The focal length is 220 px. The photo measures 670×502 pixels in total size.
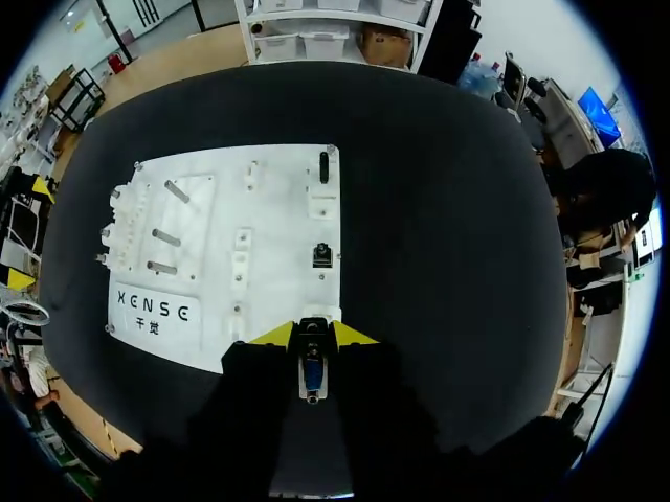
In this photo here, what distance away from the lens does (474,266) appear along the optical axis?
0.21 meters

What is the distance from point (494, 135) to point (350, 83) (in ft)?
0.91

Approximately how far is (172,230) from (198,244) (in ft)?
0.14

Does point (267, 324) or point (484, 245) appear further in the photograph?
point (484, 245)

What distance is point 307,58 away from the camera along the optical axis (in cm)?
107.1

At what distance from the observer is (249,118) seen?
0.846 ft

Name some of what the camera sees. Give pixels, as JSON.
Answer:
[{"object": "connector", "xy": [312, 368]}]

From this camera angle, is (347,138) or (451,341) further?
(347,138)

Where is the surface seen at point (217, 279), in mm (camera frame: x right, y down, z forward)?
(-103, 35, 198)

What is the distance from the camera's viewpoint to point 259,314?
0.19 meters

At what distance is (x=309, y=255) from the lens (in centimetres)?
20.6

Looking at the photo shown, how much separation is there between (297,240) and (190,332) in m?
0.15

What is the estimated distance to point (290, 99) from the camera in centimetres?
26.8

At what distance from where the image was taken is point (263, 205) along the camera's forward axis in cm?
21.8

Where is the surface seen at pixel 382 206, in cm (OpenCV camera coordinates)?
(6.4, -4.1, 22.8)

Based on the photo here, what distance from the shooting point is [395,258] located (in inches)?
8.44

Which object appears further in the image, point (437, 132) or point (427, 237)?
point (437, 132)

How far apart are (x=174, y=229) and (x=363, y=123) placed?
0.873 feet
